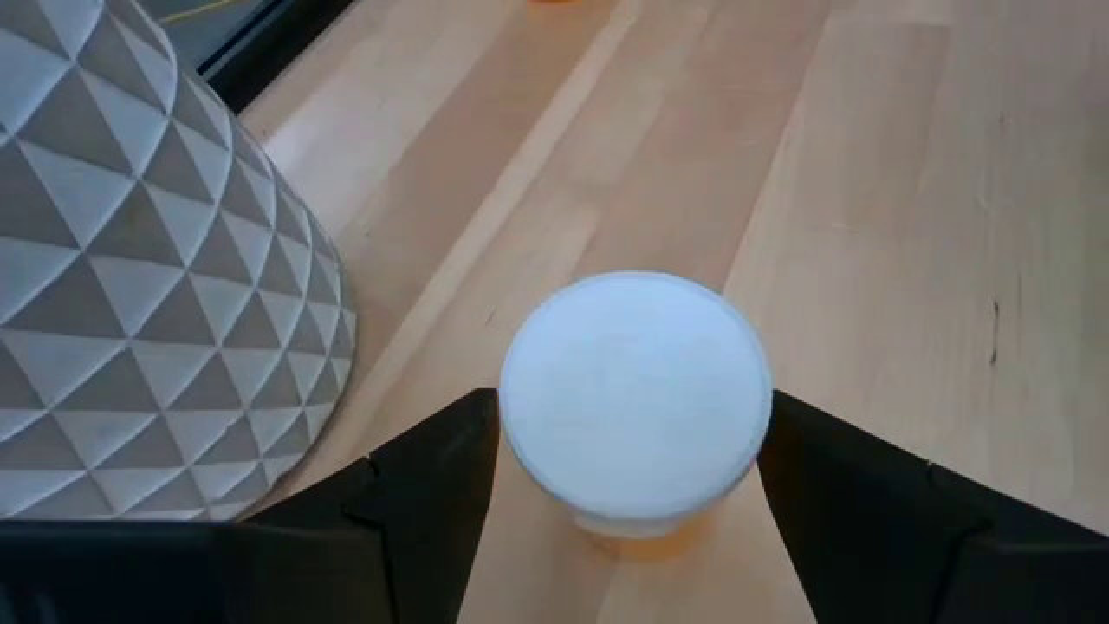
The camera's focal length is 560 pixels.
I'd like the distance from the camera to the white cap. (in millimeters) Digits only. 96
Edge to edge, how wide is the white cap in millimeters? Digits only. 45
